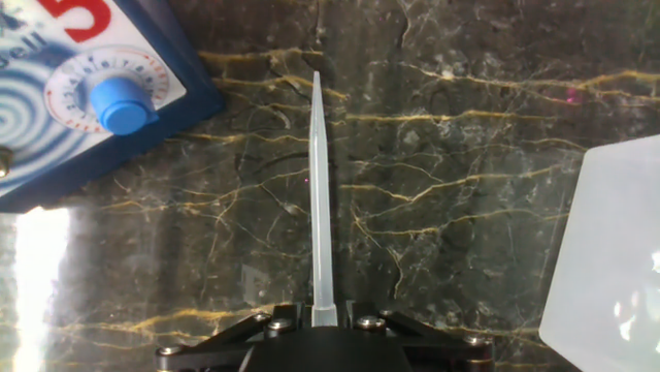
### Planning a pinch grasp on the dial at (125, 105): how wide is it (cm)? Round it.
2 cm

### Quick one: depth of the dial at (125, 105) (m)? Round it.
0.19 m

